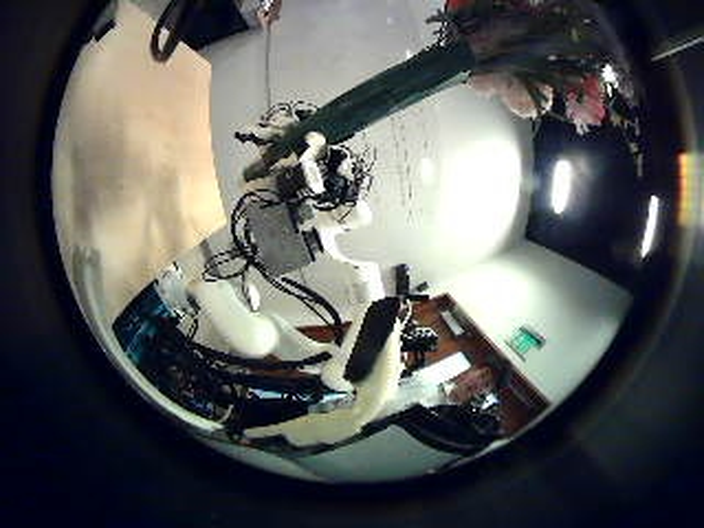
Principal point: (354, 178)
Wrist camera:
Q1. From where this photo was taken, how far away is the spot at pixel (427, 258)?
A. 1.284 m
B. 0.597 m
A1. A.

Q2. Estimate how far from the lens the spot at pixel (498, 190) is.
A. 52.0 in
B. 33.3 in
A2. A.

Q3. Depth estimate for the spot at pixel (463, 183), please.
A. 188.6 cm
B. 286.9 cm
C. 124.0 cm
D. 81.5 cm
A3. C.

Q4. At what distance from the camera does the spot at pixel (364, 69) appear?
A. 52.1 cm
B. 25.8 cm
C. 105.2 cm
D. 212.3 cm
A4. C.

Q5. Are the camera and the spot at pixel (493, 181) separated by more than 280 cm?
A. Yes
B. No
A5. B.

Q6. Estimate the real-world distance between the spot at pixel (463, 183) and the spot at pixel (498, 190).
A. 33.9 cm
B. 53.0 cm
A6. B.

